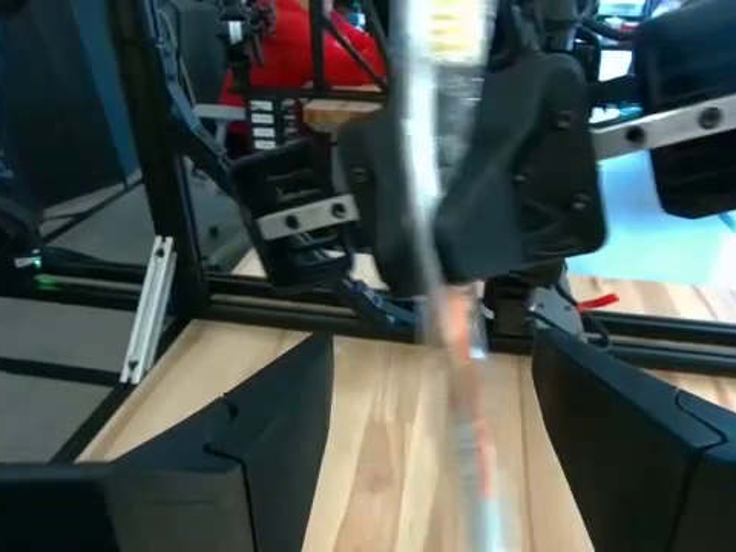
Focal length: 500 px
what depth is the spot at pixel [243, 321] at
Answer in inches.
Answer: 23.0 in.
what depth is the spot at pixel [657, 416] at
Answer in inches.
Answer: 2.6 in.
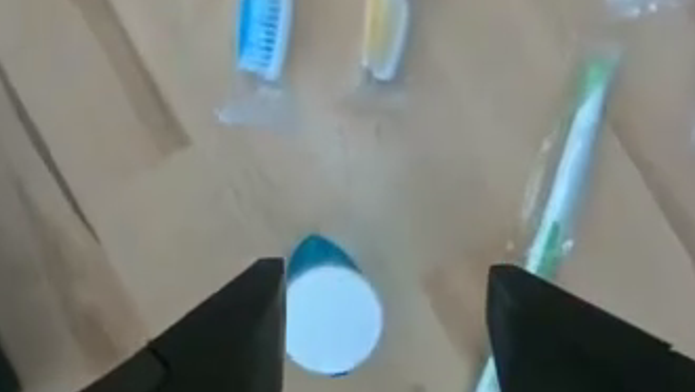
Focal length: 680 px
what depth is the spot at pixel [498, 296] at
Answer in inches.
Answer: 4.0 in.
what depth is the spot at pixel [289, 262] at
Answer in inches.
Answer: 9.7 in.
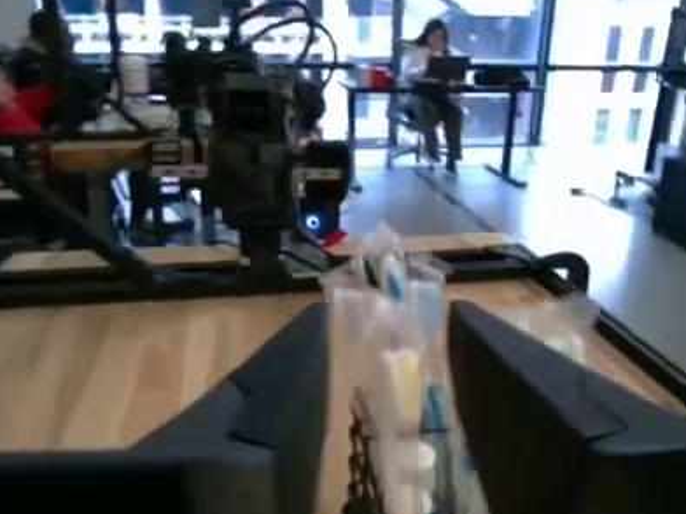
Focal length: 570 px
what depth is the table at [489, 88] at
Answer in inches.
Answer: 173.2 in.
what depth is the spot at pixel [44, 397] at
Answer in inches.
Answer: 20.2 in.
